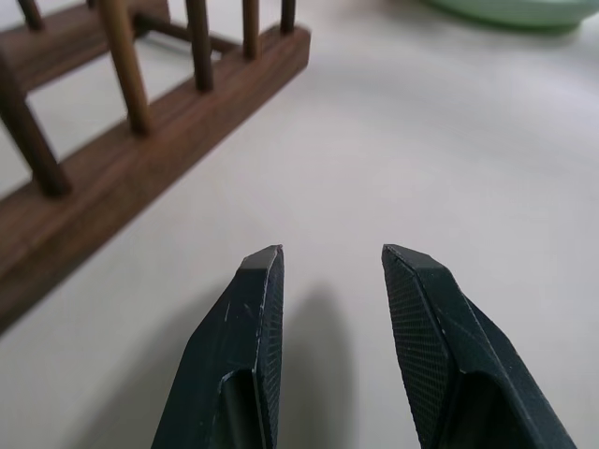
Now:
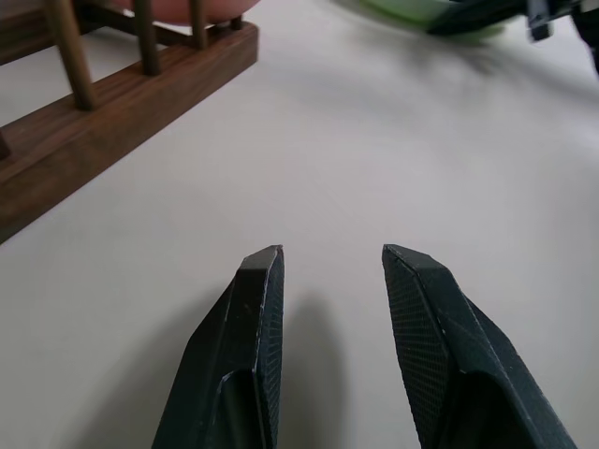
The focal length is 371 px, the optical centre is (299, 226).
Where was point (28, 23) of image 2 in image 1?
[83, 36]
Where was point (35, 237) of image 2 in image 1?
[97, 272]
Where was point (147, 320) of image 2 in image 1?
hidden
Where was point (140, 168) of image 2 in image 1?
[196, 194]
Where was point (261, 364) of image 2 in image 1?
on the gripper
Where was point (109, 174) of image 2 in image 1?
[165, 201]
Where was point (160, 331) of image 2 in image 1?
hidden
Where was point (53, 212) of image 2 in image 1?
[113, 245]
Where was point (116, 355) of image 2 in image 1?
hidden
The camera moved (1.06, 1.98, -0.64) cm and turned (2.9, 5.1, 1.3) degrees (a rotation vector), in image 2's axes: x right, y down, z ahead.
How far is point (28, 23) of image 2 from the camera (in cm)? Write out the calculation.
In image 1: (83, 36)
Lens distortion: small
Without the rotation = (83, 36) rotated by (-2.9, -5.1, -1.3) degrees = (38, 54)
Disparity in y = 54 - 23 = 31 px
Pixels from centre = 54 - 226 = -172 px
Depth = (focal length * move down - pixels from centre * move ahead) / disparity = (371 * 1.98 - (-172) * (-0.64)) / 31 = (734.58 - 110.08) / 31 = 624.5 / 31 = 20.1 cm
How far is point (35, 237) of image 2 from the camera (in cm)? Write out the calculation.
In image 1: (97, 272)
Lens distortion: small
Without the rotation = (97, 272) rotated by (-2.9, -5.1, -1.3) degrees = (51, 300)
Disparity in y = 300 - 237 = 63 px
Pixels from centre = 300 - 226 = 74 px
Depth = (focal length * move down - pixels from centre * move ahead) / disparity = (371 * 1.98 - 74 * (-0.64)) / 63 = (734.58 - (-47.36)) / 63 = 781.94 / 63 = 12.4 cm
